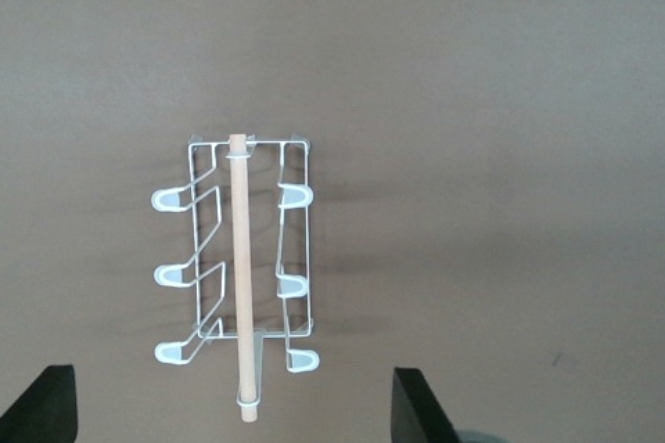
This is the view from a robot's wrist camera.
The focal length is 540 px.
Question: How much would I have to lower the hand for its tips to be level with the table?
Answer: approximately 0.46m

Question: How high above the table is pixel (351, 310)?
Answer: approximately 0.00m

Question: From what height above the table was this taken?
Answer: approximately 0.61m

